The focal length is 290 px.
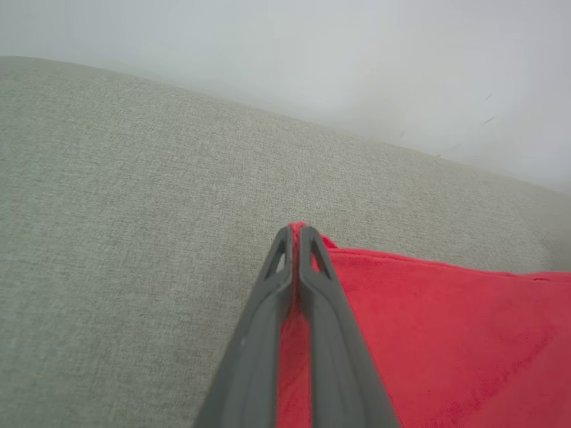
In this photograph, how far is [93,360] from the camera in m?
0.123

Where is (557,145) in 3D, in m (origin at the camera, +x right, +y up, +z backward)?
(0.467, 0.117, -0.468)

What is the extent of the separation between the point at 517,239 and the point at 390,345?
7.10 inches

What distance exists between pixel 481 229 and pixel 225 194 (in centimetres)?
21.0

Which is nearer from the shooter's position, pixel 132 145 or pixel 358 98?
pixel 132 145

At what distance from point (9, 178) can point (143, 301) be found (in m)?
0.112

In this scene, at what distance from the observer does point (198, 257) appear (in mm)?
160

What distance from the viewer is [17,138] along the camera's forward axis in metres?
0.179

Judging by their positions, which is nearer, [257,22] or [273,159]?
[273,159]

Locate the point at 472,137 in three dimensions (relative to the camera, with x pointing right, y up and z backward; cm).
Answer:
(30.7, 12.7, -46.0)

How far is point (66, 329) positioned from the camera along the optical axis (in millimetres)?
127

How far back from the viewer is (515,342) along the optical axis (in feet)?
0.556

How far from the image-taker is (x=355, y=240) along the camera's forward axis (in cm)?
19.2

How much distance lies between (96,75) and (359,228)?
9.97 inches

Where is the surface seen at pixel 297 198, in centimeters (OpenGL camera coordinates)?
(0.8, 1.1, -20.2)

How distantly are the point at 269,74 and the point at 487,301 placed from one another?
353 millimetres

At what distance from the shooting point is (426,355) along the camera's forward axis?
0.492 feet

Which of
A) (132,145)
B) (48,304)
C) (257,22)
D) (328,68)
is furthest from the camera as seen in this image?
(328,68)

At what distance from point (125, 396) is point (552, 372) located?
9.17 inches

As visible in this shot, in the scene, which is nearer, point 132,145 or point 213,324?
point 213,324

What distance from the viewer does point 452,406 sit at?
140 mm

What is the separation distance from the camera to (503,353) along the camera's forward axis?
163 millimetres

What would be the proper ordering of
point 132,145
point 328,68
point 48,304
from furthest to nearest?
point 328,68 > point 132,145 > point 48,304
